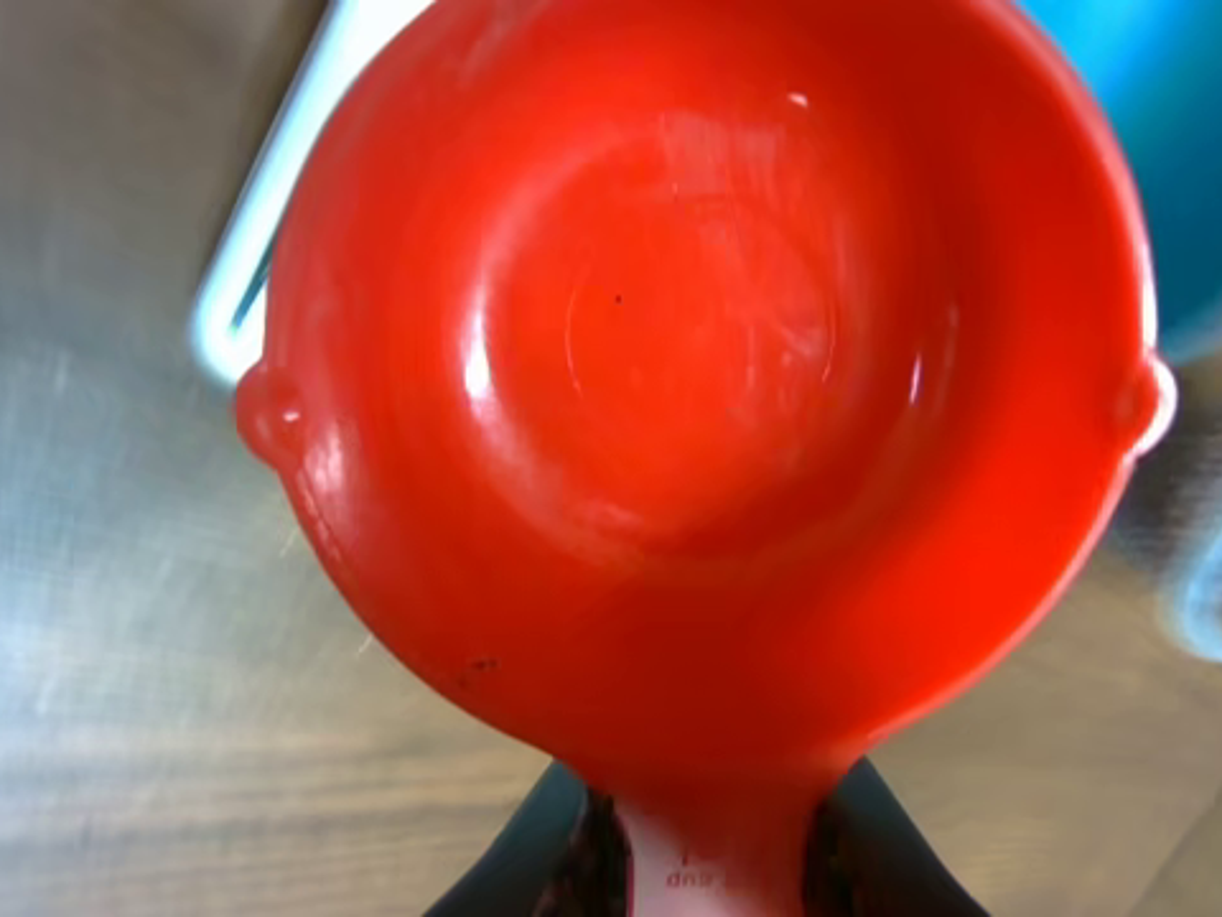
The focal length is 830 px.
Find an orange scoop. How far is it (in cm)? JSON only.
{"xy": [706, 396], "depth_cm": 8.6}
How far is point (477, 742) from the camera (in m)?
0.259
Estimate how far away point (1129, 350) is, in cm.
7.1
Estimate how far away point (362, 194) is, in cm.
7.0
